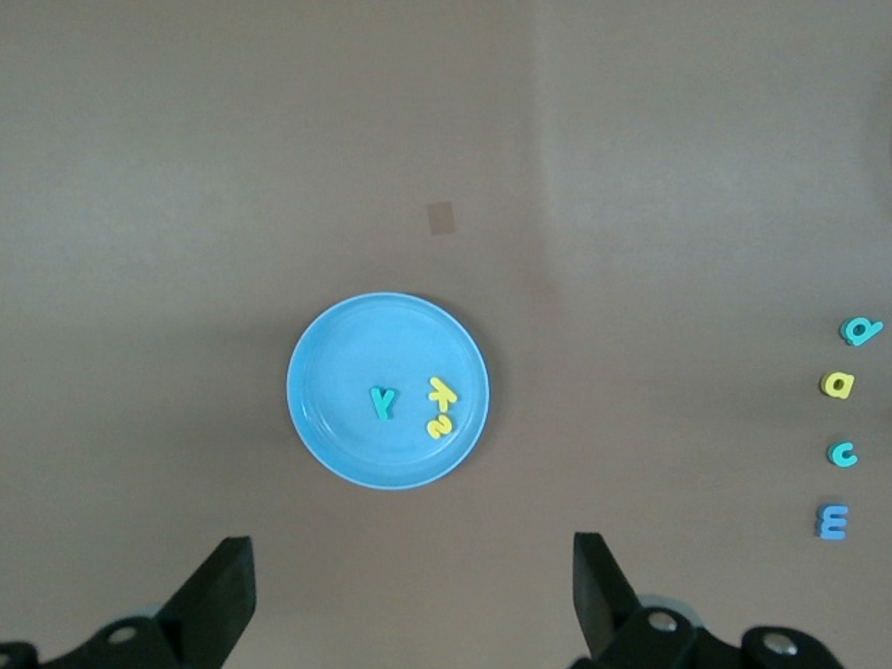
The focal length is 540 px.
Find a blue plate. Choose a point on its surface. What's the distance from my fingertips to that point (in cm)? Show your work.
Where the fingertips would meet: at (416, 544), depth ~ 16.4 cm
Blue plate: at (367, 361), depth ~ 54.0 cm
Forward = object depth - fingertip depth = 54.0 - 16.4 = 37.6 cm
Right of the fingertips ~ -7.3 cm
Down from the fingertips ~ -4.1 cm
Total distance = sqrt(forward**2 + right**2 + down**2) = sqrt(37.6**2 + (-7.3)**2 + (-4.1)**2) = 38.5 cm
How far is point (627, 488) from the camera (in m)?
0.555
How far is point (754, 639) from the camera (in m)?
0.097
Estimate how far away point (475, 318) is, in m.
0.532
